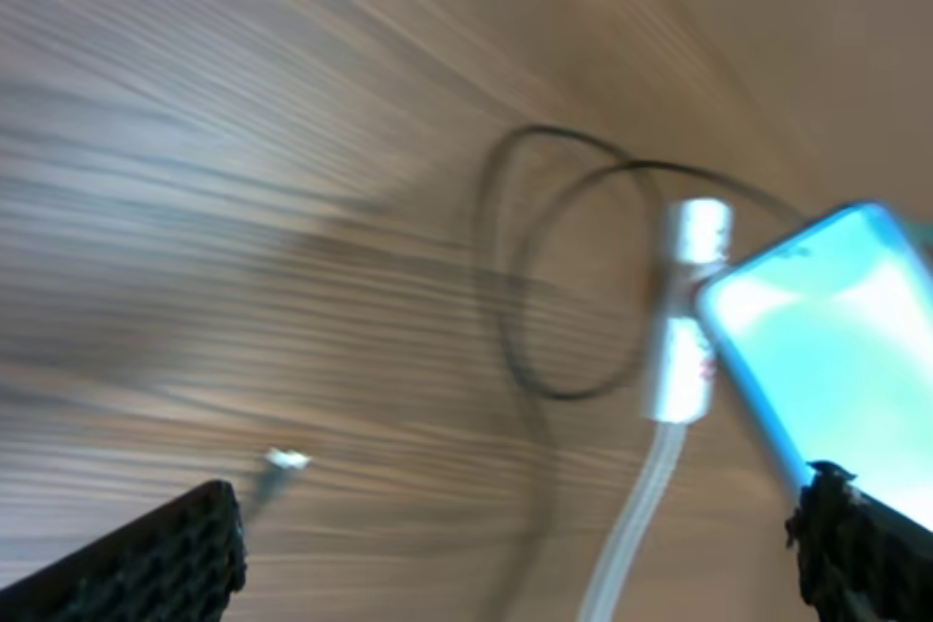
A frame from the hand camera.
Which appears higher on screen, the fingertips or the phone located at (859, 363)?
The phone located at (859, 363).
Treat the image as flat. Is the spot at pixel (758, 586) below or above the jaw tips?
Below.
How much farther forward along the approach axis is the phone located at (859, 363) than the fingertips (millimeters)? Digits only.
69
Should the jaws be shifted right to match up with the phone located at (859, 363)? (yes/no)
Yes.
